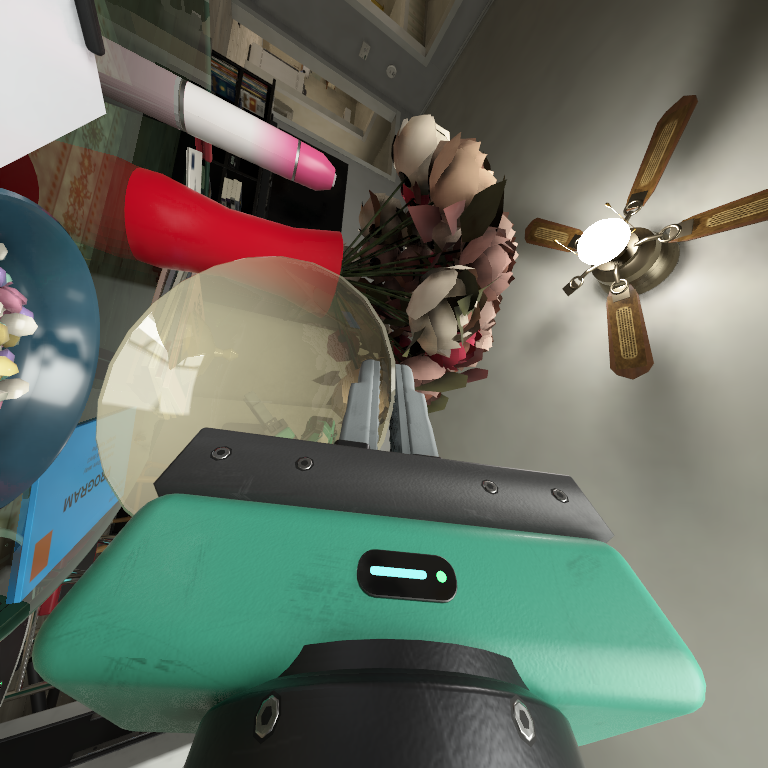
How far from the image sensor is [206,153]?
562 mm

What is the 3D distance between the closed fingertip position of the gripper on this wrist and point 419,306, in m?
0.146

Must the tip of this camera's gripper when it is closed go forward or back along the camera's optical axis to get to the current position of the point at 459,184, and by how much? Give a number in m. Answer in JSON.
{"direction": "forward", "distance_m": 0.145}

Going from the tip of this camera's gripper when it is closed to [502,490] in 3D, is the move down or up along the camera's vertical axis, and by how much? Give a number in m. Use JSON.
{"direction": "down", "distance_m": 0.034}

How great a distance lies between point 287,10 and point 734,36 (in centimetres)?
415.3

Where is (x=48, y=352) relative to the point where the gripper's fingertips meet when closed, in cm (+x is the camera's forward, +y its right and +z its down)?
(0.3, -20.9, -1.5)

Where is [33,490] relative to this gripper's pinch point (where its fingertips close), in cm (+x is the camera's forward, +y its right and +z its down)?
(4.7, -27.6, 8.8)

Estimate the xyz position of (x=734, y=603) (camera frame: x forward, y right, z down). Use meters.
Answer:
(1.052, 1.366, 0.856)

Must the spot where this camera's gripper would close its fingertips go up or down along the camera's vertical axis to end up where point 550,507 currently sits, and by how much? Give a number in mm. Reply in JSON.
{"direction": "down", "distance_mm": 38}

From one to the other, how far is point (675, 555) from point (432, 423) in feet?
6.047

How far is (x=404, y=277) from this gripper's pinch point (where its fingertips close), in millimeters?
454

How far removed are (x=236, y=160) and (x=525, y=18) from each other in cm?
286.7

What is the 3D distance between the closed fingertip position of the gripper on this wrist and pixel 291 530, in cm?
11.7

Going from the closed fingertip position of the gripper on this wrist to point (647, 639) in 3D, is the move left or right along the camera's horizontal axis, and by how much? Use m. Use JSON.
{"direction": "right", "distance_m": 0.048}

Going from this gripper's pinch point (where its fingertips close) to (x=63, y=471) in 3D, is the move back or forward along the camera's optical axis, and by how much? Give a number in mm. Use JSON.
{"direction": "forward", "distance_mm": 78}

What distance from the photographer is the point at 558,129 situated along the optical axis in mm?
1984

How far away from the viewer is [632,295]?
128.9cm

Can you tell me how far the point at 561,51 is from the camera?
6.715 ft

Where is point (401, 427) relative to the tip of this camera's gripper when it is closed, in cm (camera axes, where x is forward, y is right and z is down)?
(-5.5, 0.7, 2.2)

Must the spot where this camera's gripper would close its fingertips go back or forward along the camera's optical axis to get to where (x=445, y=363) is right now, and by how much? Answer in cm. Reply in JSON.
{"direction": "forward", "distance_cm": 20.0}
